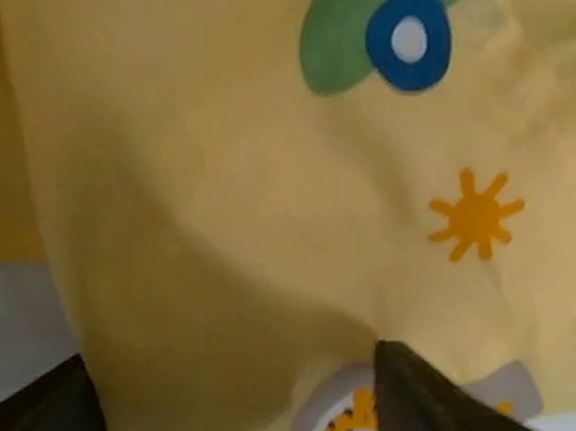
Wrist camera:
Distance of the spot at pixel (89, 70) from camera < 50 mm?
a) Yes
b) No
b
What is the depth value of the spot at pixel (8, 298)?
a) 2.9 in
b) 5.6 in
b
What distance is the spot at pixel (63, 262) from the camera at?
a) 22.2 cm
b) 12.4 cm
b
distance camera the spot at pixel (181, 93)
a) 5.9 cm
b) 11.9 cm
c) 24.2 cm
b
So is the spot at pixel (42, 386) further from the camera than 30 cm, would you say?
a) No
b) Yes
a
